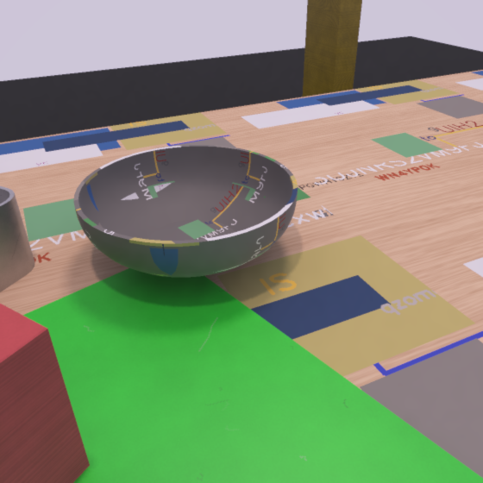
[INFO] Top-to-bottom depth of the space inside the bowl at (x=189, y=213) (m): 0.05
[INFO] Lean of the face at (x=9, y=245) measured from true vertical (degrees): 0
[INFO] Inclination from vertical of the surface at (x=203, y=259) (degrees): 12
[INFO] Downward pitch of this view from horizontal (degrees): 32
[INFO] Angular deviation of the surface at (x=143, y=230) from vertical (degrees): 63
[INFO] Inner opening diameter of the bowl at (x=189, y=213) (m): 0.14
